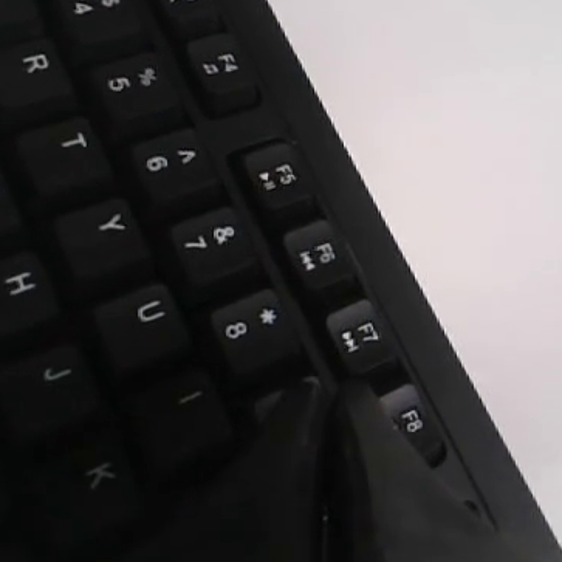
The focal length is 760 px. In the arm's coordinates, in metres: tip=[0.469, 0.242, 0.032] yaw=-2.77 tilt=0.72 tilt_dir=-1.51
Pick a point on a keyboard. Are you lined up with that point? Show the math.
Keyboard: pixel (104, 226)
Spot straight below the gripper: (290, 485)
Offset right in the picture ≈ -0.037 m
Offset up in the picture ≈ 0.048 m
Picture right, in the arm's axes = (cos(yaw), sin(yaw)) = (cos(-2.77), sin(-2.77)) = (-0.932, -0.363)
Picture up, in the arm's axes = (-sin(yaw), cos(yaw)) = (0.363, -0.932)
Move = offset right × picture right + offset up × picture up = -0.037 × (-0.932, -0.363) + 0.048 × (0.363, -0.932) = (0.052, -0.031) m
Target = tip + move = (0.469, 0.242) + (0.052, -0.031) = (0.521, 0.211) m
Length of the move = √(0.052² + (-0.031)²) = 0.061 m
Lined up (within 0.02 m)? 0.061 ≥ 0.02, so no
